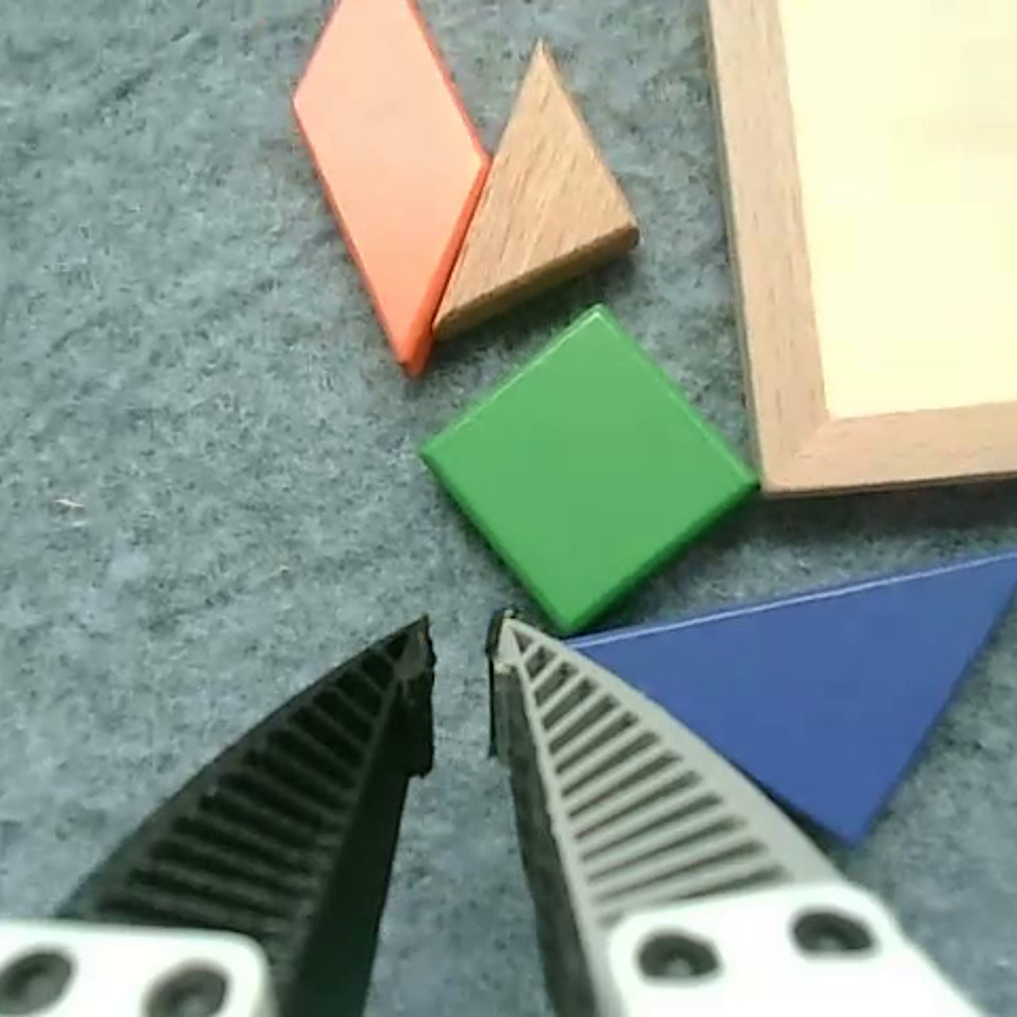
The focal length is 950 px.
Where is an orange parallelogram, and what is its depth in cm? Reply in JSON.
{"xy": [384, 121], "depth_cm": 15.0}
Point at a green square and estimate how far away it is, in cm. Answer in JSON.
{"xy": [585, 467], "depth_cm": 13.7}
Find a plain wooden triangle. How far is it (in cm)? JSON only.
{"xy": [554, 217], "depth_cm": 14.3}
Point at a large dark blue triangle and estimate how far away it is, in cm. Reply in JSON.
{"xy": [816, 689], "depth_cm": 12.8}
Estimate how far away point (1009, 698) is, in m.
0.132
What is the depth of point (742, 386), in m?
0.145
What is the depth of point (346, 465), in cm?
15.3
